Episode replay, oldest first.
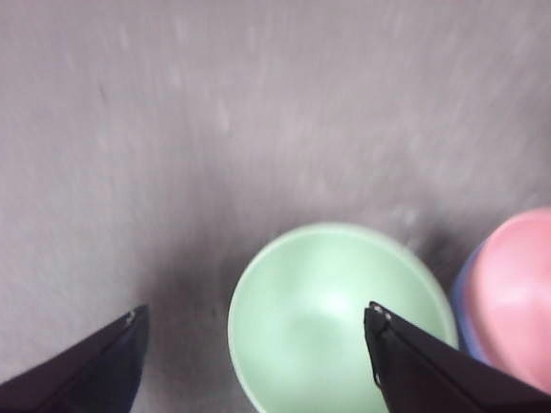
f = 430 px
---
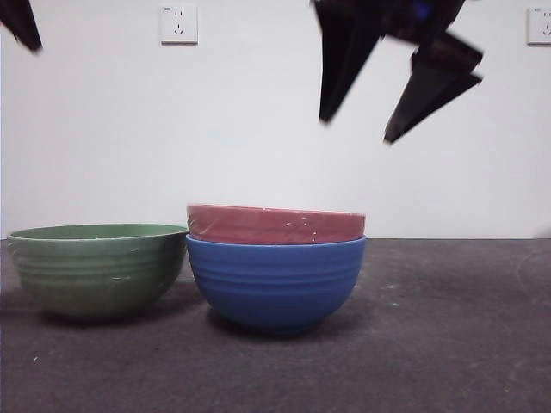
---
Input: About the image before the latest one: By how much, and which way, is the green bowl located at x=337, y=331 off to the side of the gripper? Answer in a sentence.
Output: To be in line with the green bowl located at x=337, y=331, the fingertips should slide 6.5 centimetres to the right.
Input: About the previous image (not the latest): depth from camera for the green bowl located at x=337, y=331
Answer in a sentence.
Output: The camera is separated from the green bowl located at x=337, y=331 by 35.5 centimetres.
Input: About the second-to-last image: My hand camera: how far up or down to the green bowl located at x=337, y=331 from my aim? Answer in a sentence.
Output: Viewed through the wrist-mounted camera, the green bowl located at x=337, y=331 is displaced vertically from the gripper's boresight by 13.0 centimetres down.
